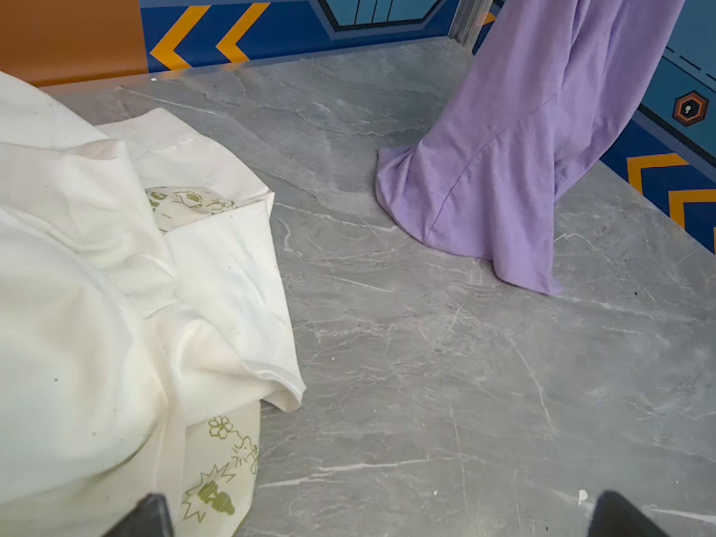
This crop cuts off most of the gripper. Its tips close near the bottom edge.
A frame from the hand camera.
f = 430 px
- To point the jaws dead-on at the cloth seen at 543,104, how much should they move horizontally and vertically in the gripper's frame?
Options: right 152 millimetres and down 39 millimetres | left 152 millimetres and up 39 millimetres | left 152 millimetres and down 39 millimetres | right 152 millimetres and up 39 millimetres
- right 152 millimetres and up 39 millimetres
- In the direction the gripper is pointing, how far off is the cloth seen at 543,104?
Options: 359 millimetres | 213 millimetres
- 359 millimetres
